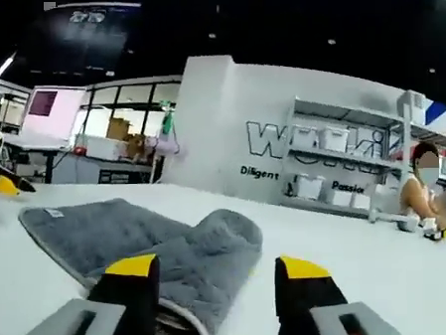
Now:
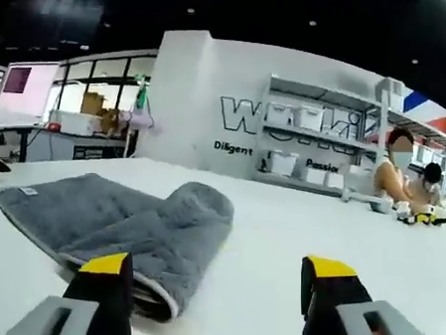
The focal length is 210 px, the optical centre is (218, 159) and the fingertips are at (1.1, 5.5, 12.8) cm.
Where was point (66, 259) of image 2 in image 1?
[91, 283]
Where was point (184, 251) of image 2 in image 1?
[214, 279]
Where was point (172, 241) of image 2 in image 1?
[203, 270]
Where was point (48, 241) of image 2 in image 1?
[73, 263]
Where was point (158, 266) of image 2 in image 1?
[189, 294]
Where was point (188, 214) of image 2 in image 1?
[217, 241]
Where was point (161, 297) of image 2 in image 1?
[191, 324]
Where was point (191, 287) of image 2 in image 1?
[221, 315]
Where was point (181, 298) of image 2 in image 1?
[212, 325]
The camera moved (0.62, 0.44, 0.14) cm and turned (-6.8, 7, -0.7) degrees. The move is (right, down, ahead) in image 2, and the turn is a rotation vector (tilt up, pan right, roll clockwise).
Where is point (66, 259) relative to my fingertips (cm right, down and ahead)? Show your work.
In image 1: (91, 283)
Lens distortion: too large to triangulate
Estimated depth ≈ 16.7 cm
Right of the camera ≈ -16.8 cm
Down from the camera ≈ 11.1 cm
Offset = (right, down, depth) − fingertips = (-16.8, 11.1, 16.7) − (1.1, 5.5, 12.8) = (-17.9, 5.6, 3.9) cm
Is that point where the fingertips would close? no
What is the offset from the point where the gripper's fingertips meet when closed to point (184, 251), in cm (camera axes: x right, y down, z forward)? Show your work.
In image 1: (214, 279)
Lens distortion: too large to triangulate
Estimated depth ≈ 22.0 cm
Right of the camera ≈ -3.8 cm
Down from the camera ≈ 10.3 cm
Offset = (right, down, depth) − fingertips = (-3.8, 10.3, 22.0) − (1.1, 5.5, 12.8) = (-4.9, 4.8, 9.2) cm
Is that point where the fingertips would close? no
